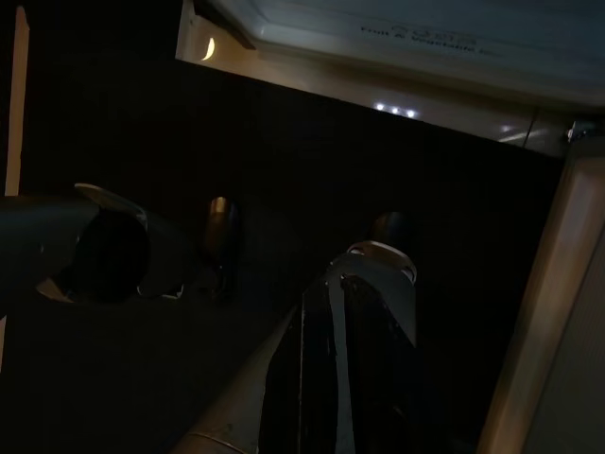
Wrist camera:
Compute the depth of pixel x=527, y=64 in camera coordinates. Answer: 39.6cm.
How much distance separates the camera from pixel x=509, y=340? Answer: 56.7cm.
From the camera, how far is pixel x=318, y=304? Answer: 8.9cm.
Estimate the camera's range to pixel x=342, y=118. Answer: 57.8cm.
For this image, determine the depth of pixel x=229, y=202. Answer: 63.9cm.
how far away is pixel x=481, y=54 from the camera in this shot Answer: 39.9cm.
